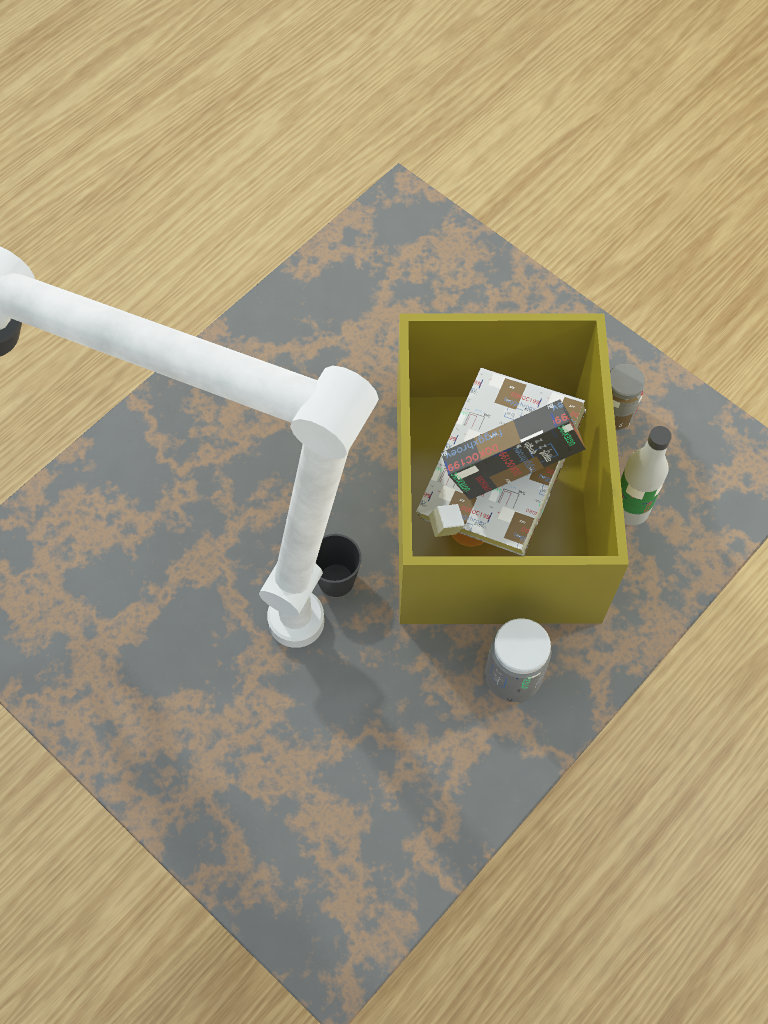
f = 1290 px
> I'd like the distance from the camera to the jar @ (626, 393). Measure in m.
1.96 m
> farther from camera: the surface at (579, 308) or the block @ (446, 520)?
the surface at (579, 308)
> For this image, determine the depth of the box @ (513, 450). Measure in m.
1.74 m
